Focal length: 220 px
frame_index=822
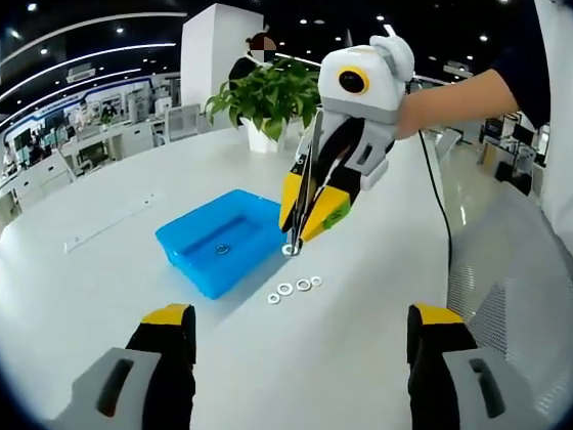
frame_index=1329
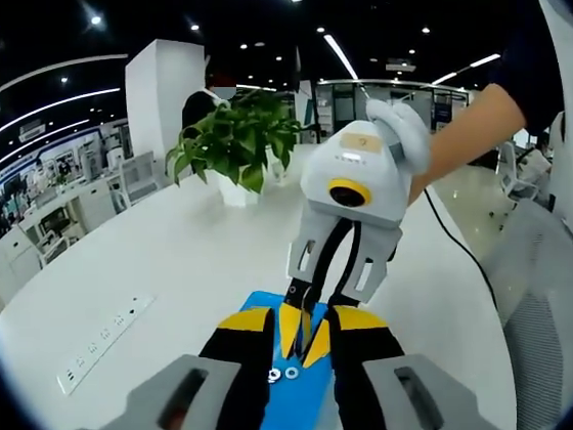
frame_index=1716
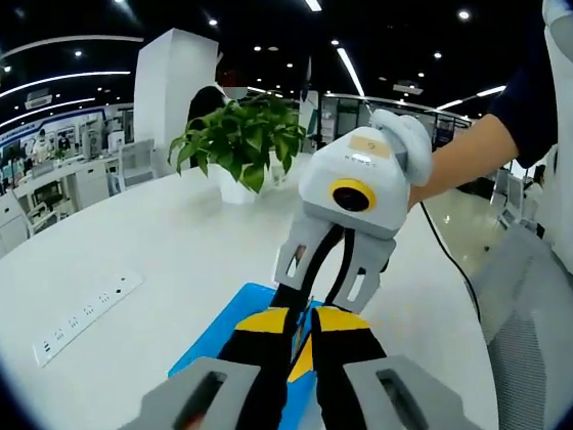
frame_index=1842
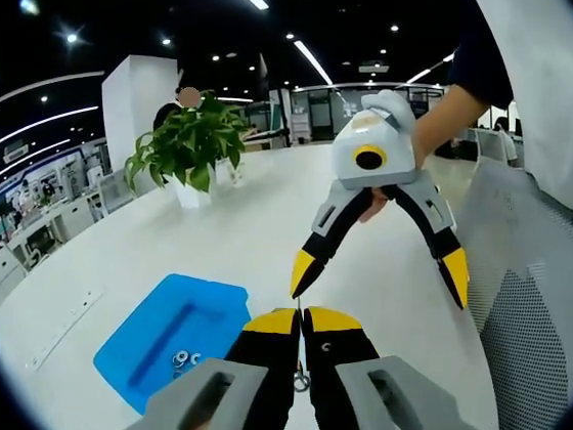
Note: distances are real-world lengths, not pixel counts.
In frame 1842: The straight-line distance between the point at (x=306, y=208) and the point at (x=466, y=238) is 35.4 cm.
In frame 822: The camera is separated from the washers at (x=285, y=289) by 25.4 cm.
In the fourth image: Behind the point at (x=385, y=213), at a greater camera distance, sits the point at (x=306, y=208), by 8.7 cm.
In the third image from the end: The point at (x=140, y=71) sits 214.6 cm from the camera.
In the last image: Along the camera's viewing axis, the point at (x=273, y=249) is 37.0 cm out.
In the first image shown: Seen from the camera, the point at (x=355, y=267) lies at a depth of 28.4 cm.
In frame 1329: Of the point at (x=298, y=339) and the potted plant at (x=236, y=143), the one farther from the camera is the potted plant at (x=236, y=143).
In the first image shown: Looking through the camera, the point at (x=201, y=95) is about 278.6 cm away.
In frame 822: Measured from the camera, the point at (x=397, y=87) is 14.6 cm away.
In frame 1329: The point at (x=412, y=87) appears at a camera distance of 440.2 cm.
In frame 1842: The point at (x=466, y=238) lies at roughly 24.3 cm from the camera.
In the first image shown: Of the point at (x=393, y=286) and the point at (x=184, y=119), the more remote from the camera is the point at (x=184, y=119).
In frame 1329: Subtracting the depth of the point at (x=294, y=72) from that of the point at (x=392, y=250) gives -142.7 cm.
